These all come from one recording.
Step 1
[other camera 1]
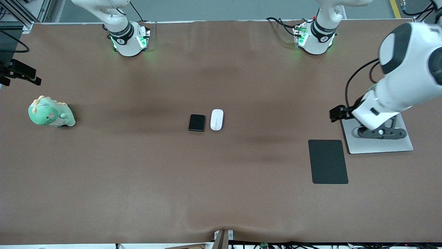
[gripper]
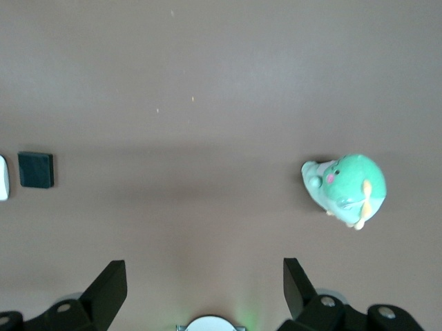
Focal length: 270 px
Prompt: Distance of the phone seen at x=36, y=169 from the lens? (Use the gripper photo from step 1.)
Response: About 622 millimeters.

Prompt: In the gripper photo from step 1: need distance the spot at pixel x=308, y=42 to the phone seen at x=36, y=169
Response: Best guess: 677 millimeters.

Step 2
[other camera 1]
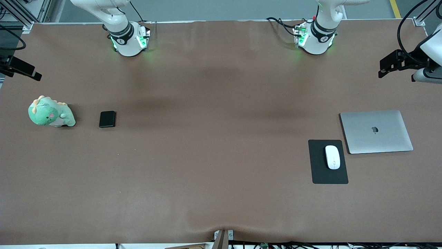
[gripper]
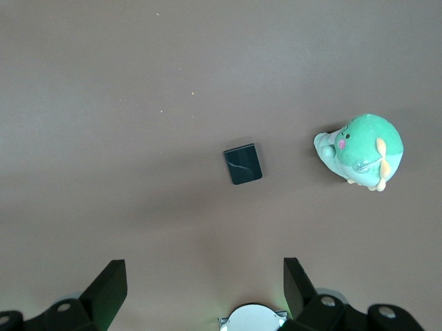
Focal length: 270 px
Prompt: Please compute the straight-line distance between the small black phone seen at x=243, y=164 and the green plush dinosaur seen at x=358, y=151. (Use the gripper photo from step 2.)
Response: About 255 millimeters.

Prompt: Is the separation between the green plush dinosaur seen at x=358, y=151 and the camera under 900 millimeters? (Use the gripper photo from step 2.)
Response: yes

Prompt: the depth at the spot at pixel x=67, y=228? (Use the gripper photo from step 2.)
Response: It's roughly 702 millimeters from the lens.

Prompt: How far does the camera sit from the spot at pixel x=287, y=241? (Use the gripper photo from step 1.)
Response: Estimated at 655 millimeters.

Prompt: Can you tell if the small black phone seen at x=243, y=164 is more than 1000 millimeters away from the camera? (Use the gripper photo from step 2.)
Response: no

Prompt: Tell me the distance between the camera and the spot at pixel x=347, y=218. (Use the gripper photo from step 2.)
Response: Around 635 millimeters.

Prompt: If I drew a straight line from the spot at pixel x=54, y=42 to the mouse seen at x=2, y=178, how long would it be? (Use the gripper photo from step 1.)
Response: About 338 millimeters.

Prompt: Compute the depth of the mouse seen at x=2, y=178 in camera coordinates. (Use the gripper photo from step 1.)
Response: I'd estimate 624 millimeters.

